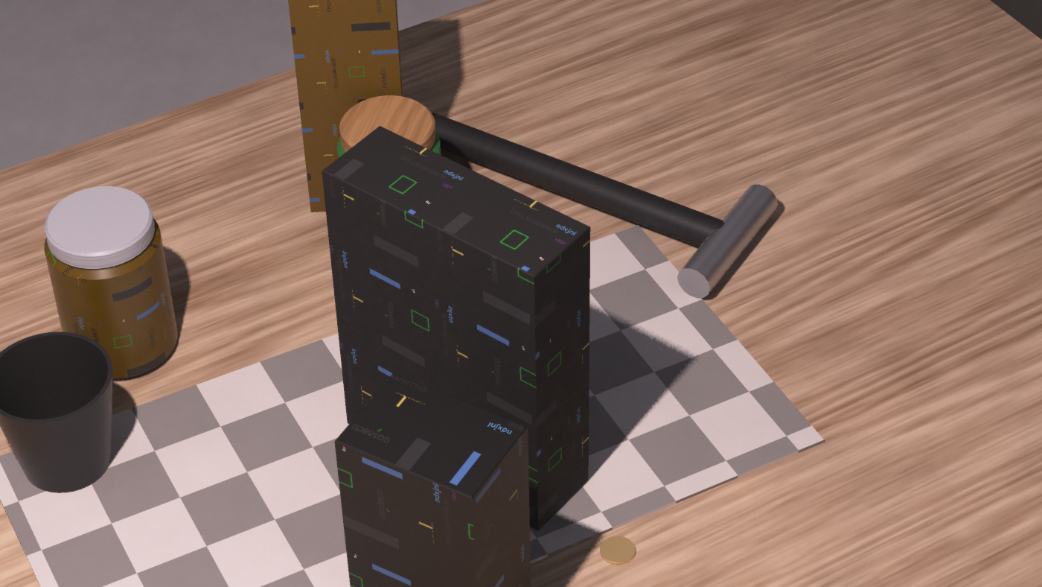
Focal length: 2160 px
How far does the cup at pixel <55, 391> sit from the box at pixel <464, 299>? Answer: Looks like 0.33 m.
What's the camera depth reading for the box at pixel <464, 299>? Answer: Roughly 1.32 m.
please estimate depth for the hammer at pixel <624, 201> Answer: 1.63 m, roughly.
How much distance lies between the hammer at pixel <624, 201> and the jar at pixel <112, 276>, point to point? Answer: The distance is about 0.40 m.
How far from the camera would you say the jar at pixel <112, 276> is? Answer: Approximately 1.47 m.
